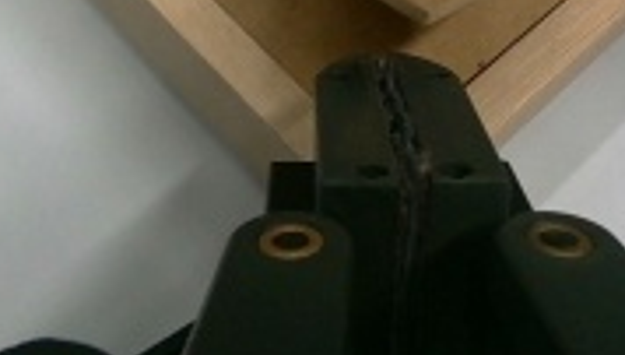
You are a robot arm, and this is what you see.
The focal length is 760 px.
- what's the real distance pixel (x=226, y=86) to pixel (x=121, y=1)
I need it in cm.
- 3.3 cm.
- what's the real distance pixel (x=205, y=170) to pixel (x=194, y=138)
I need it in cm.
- 0.7 cm.
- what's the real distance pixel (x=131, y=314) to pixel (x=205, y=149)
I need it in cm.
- 3.4 cm.
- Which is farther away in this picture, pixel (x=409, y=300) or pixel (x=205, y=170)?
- Pixel (x=205, y=170).
